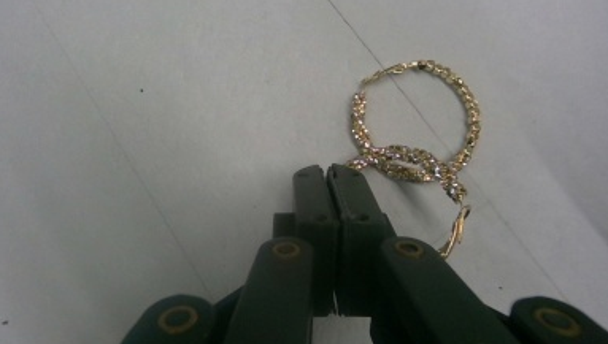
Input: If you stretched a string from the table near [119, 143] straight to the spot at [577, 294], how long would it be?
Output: 15.7 cm
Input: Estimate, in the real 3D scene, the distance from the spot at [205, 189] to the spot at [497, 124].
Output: 10.2 cm
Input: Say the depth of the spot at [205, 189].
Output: 11.4 cm
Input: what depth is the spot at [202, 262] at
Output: 11.0 cm
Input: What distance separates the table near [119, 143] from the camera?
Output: 11.7 cm
